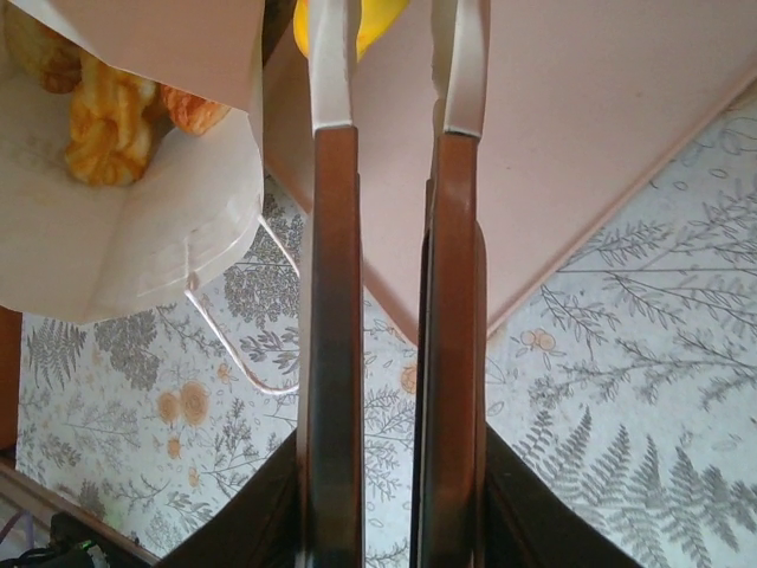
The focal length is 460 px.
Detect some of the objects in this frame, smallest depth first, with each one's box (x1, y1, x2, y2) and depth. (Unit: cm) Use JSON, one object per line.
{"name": "pink tray", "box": [264, 0, 757, 341], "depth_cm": 24.3}
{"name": "white paper bag", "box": [0, 0, 264, 323], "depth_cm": 31.0}
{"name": "pastry", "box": [65, 50, 160, 186], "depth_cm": 34.6}
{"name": "pastry", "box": [4, 2, 80, 93], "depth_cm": 34.7}
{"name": "pastry", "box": [161, 85, 229, 136], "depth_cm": 35.4}

